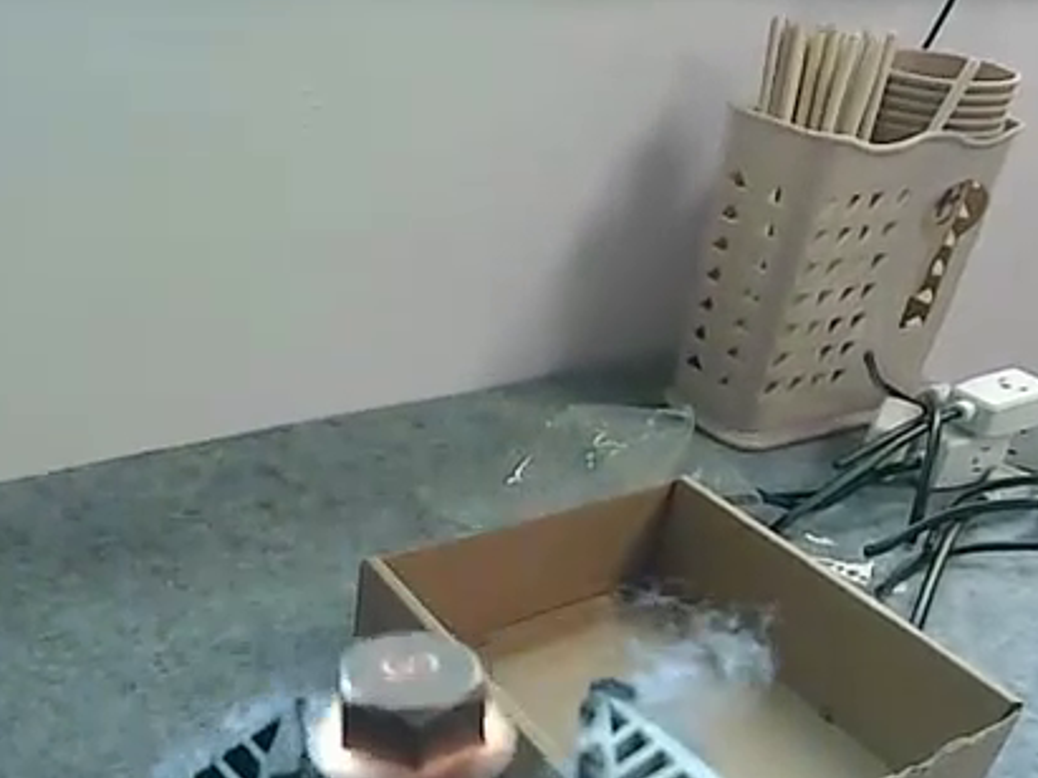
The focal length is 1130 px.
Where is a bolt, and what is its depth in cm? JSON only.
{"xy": [412, 683], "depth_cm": 11.6}
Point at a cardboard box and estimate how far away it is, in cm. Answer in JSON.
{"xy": [867, 746], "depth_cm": 40.2}
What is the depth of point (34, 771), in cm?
36.1
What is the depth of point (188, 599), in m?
0.445
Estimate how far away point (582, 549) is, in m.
0.444
